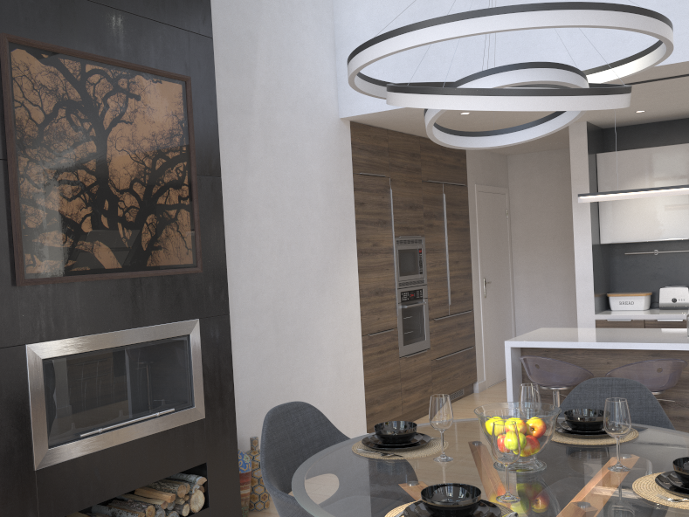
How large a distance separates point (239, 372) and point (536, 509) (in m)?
2.85

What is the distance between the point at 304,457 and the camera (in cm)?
313

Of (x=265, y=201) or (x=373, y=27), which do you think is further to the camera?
(x=373, y=27)

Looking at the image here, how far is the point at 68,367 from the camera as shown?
10.7ft

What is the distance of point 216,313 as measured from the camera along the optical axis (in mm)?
4055

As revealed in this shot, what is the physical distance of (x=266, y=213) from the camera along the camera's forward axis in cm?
499

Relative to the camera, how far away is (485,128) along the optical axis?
22.1ft

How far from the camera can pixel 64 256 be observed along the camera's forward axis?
10.6 feet

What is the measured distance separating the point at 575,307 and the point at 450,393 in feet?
6.71

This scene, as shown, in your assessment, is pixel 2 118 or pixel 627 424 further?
pixel 2 118

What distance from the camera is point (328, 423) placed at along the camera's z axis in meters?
3.28

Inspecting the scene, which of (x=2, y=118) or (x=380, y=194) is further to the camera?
(x=380, y=194)

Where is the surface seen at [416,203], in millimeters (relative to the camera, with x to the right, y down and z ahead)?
(629, -478, 6825)

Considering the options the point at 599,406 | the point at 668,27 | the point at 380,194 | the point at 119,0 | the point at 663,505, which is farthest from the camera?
the point at 380,194

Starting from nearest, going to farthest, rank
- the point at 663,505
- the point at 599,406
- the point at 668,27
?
1. the point at 663,505
2. the point at 668,27
3. the point at 599,406

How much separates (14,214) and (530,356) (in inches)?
125

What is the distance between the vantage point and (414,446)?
274 centimetres

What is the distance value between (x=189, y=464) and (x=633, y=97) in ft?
13.1

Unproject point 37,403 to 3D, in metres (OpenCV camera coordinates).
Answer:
(-1.24, 0.58, 3.11)

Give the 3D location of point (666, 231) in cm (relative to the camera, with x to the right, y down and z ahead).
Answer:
(273, -22, 657)

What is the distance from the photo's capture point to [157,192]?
3719 mm

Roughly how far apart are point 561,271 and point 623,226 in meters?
1.86

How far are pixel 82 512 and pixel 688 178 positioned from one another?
5318 mm
